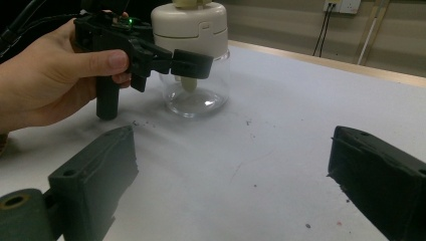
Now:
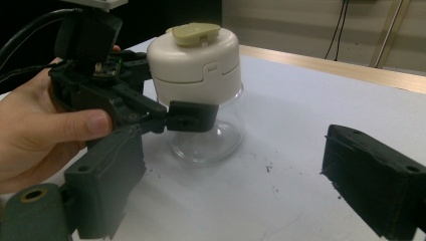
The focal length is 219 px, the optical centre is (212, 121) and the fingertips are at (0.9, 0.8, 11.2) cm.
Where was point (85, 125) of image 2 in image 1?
[107, 60]
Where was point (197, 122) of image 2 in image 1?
[196, 66]
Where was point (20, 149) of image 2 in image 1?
[50, 78]
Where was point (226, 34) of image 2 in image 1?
[216, 4]
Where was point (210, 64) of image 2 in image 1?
[204, 22]
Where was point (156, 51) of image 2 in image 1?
[159, 12]
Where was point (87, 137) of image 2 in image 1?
[108, 71]
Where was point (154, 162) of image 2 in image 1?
[149, 116]
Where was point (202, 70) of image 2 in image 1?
[198, 27]
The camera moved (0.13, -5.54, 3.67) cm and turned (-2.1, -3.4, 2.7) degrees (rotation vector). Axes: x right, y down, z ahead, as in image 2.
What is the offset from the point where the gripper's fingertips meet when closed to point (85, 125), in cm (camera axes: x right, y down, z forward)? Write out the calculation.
In image 1: (107, 60)
Lens distortion: small
Without the rotation = (107, 60) rotated by (2.1, 3.4, -2.7) degrees = (119, 58)
Parallax in y = 58 - 125 = -67 px
Pixels from centre = 58 - 121 = -63 px
Depth = (focal length * move down - pixels from centre * move ahead) / parallax = (219 * (-5.54) - (-63) * 3.67) / (-67) = (-1213.26 - (-231.21)) / (-67) = -982.05 / (-67) = 14.7 cm
Right of the camera = (x - centre x) * depth / focal length = (85 - 212) * 14.7 / 219 = -8.5 cm
Down from the camera = (y - centre y) * depth / focal length = (125 - 121) * 14.7 / 219 = 0.3 cm
From the fingertips = (right, down, depth) - fingertips = (-8.5, 0.3, 14.7) - (0.9, 0.8, 11.2) = (-9.4, -0.5, 3.5) cm
Is that point where the fingertips would close? no
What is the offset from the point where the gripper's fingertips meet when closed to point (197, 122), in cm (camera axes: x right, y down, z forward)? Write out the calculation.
In image 1: (196, 66)
Lens distortion: small
Without the rotation = (196, 66) rotated by (2.1, 3.4, -2.7) degrees = (206, 58)
Parallax in y = 58 - 122 = -64 px
Pixels from centre = 58 - 121 = -63 px
Depth = (focal length * move down - pixels from centre * move ahead) / parallax = (219 * (-5.54) - (-63) * 3.67) / (-64) = (-1213.26 - (-231.21)) / (-64) = -982.05 / (-64) = 15.3 cm
Right of the camera = (x - centre x) * depth / focal length = (197 - 212) * 15.3 / 219 = -1.0 cm
Down from the camera = (y - centre y) * depth / focal length = (122 - 121) * 15.3 / 219 = 0.1 cm
From the fingertips = (right, down, depth) - fingertips = (-1.0, 0.1, 15.3) - (0.9, 0.8, 11.2) = (-1.9, -0.7, 4.1) cm
Is that point where the fingertips would close? no
